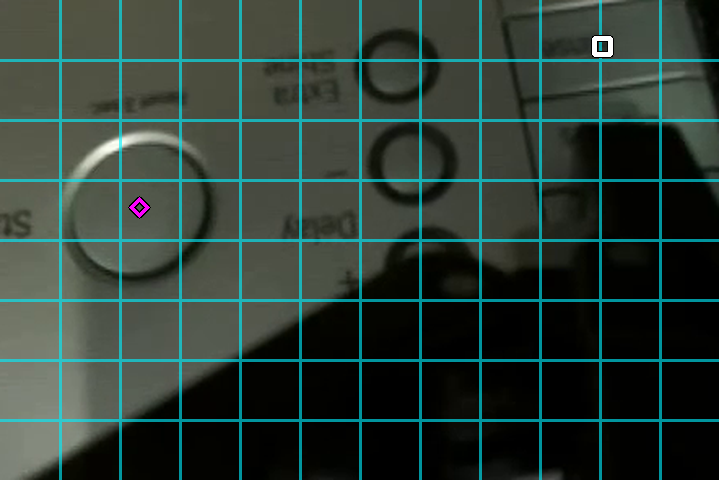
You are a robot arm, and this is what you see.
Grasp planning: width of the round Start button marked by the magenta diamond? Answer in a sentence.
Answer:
The real-world width of the round Start button marked by the magenta diamond is close to 2.3 cm.
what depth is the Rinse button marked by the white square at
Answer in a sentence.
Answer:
Along the camera's viewing axis, the Rinse button marked by the white square is 18.7 cm out.
